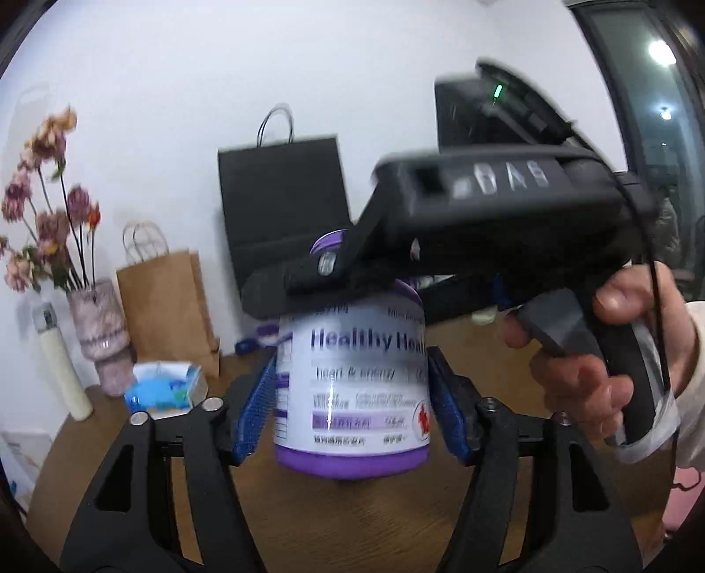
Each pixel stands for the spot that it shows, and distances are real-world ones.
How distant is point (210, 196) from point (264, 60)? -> About 40.1 cm.
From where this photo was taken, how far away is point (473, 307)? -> It's about 14.2 cm away.
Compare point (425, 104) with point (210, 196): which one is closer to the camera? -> Looks like point (210, 196).
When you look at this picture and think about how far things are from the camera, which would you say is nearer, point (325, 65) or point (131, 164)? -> The nearer one is point (131, 164).
